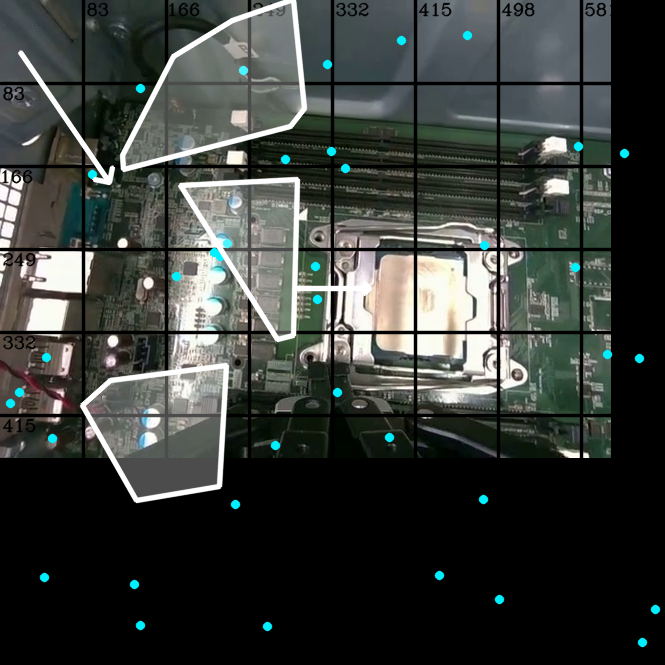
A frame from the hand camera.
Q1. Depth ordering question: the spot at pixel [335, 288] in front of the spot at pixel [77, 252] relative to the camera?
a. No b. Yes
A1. a

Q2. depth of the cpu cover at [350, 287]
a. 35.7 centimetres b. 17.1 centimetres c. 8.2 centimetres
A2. b

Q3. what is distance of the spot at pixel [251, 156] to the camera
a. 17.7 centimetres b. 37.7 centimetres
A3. a

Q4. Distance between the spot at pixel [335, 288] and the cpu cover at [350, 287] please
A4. 0.7 centimetres.

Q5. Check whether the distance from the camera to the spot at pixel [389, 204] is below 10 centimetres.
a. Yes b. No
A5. b

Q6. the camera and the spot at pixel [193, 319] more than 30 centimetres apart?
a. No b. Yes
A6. a

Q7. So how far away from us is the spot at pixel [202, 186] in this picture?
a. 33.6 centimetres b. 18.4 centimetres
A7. b

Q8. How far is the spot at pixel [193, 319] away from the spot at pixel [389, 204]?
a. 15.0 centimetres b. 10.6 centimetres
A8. b

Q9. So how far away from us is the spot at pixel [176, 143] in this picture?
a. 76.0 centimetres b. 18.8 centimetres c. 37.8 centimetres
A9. b

